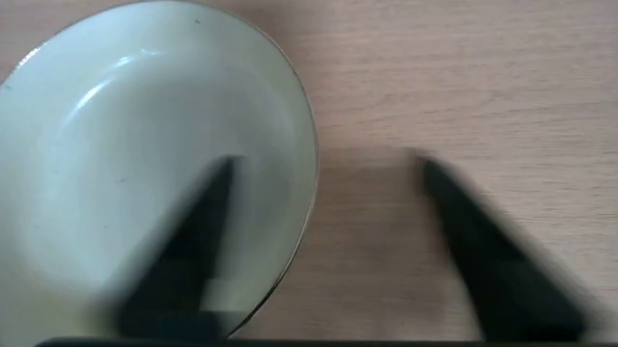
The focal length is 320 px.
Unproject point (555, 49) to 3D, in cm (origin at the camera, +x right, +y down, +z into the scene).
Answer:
(11.5, -5.7, 14.4)

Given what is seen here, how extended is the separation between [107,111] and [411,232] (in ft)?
0.504

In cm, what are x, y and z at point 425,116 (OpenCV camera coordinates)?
(5.3, -2.5, 14.1)

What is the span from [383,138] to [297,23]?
0.252 feet

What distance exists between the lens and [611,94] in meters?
0.136

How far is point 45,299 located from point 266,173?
0.108m

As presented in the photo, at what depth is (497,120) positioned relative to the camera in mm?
137

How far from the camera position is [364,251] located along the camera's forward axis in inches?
4.99

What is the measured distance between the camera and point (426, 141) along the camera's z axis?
0.137 metres

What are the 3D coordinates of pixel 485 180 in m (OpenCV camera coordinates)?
(0.074, 0.004, 0.130)

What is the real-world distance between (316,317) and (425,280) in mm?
45

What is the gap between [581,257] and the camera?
11.8 cm

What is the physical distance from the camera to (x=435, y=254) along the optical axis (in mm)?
123

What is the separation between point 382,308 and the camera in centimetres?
12.0

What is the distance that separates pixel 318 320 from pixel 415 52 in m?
0.129

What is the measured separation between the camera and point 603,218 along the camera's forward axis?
4.77 inches

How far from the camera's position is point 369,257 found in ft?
0.413

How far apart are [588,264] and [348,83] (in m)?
0.120
